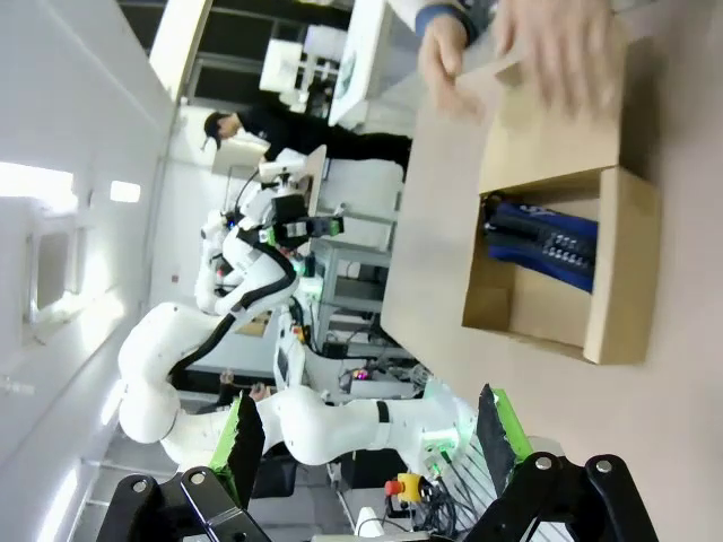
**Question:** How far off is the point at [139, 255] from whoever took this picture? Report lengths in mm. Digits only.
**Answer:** 4888

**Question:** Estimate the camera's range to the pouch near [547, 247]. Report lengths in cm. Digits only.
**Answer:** 39.5

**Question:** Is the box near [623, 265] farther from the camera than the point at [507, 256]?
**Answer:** No.

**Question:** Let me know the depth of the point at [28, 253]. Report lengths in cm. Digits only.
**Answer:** 193.0

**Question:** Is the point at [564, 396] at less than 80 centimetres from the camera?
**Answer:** Yes.

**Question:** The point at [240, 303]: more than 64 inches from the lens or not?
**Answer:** No.

